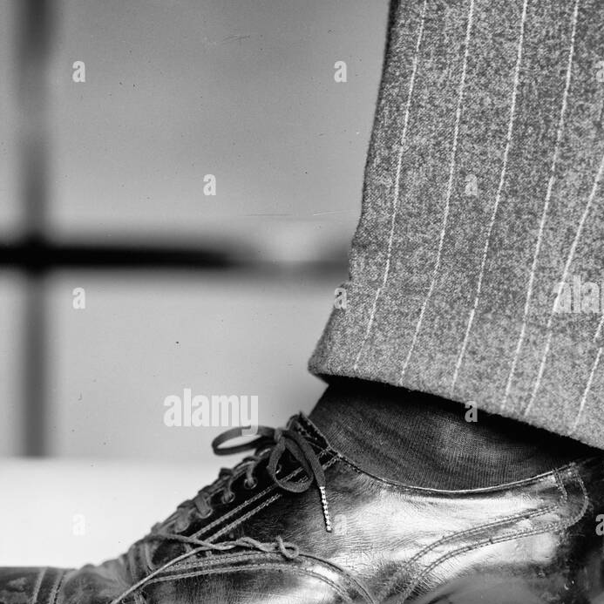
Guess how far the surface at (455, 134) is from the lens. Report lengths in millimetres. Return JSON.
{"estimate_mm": 687}
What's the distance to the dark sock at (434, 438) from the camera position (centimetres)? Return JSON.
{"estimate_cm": 70.5}
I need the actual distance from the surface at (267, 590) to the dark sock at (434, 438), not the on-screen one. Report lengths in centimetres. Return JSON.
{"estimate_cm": 9.6}
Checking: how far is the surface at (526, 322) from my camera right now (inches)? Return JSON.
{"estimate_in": 26.5}
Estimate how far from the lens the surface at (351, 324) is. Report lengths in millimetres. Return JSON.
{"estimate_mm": 710}
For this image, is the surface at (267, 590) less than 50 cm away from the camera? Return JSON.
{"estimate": false}
